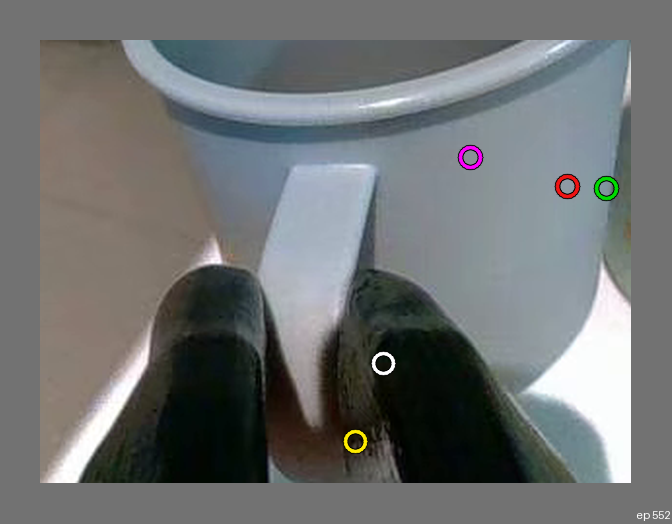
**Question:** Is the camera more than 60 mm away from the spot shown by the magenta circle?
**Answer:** Yes

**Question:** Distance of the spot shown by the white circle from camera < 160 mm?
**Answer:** Yes

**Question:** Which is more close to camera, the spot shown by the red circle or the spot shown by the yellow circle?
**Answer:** The spot shown by the yellow circle

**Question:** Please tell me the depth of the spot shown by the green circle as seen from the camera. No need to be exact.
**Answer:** 153 mm

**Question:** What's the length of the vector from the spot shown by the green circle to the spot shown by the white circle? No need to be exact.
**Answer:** 93 mm

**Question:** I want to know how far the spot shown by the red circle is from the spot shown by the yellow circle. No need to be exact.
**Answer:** 73 mm

